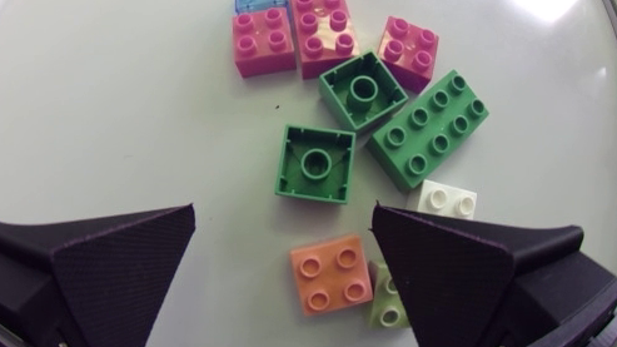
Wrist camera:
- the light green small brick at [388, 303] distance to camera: 4.5 in.
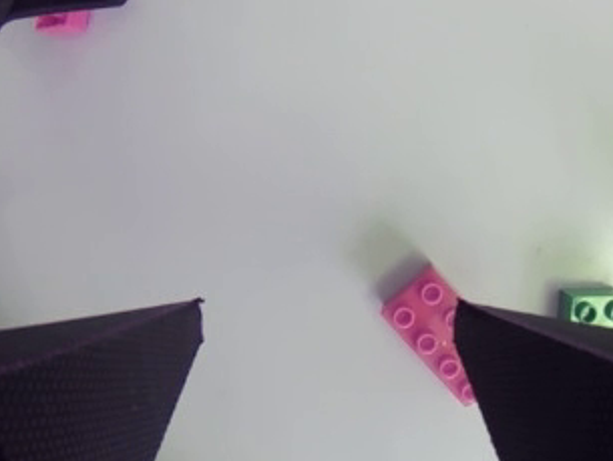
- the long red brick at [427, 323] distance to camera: 7.6 in.
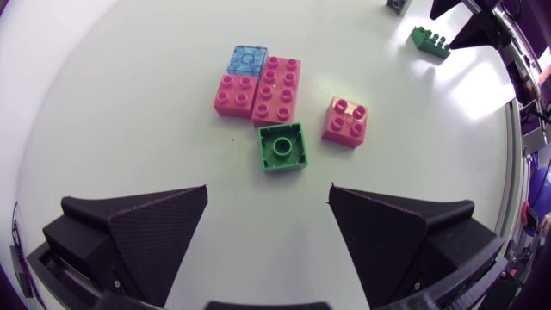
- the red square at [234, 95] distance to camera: 6.1 in.
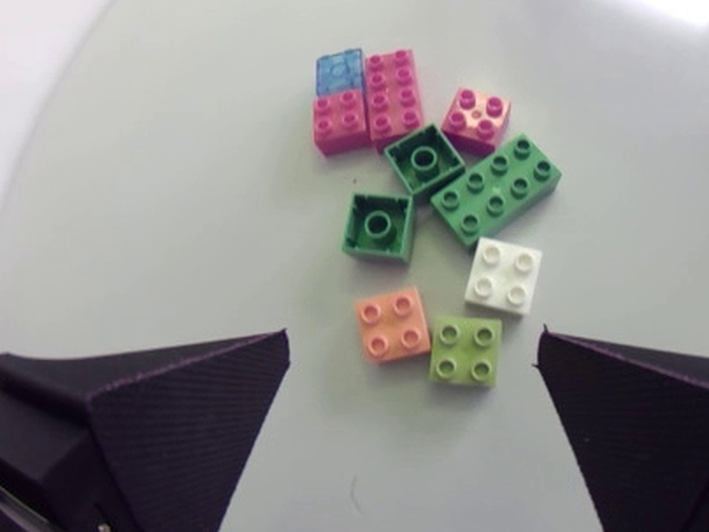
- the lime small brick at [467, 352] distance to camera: 6.9 in.
